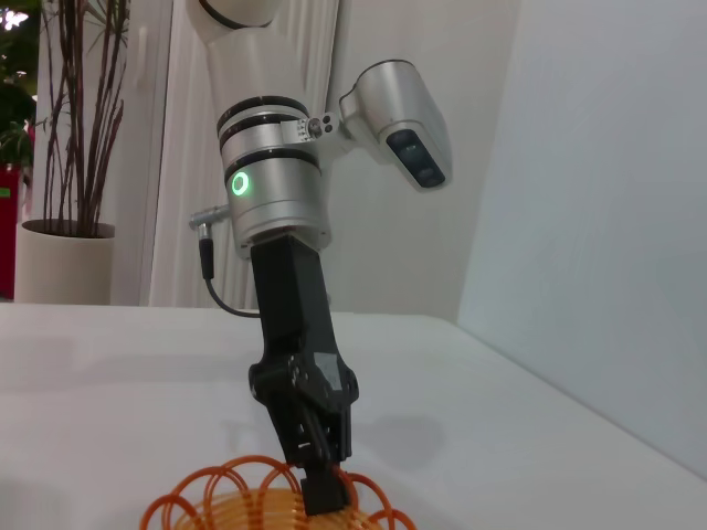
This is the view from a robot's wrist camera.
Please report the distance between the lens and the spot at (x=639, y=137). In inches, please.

24.2 in

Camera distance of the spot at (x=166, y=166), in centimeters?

177.9 cm

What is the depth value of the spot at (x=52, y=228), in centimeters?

217.7 cm

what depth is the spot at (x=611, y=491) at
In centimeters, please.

48.1 cm

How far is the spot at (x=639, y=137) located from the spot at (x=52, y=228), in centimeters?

199.9 cm

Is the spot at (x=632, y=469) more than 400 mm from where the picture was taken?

yes

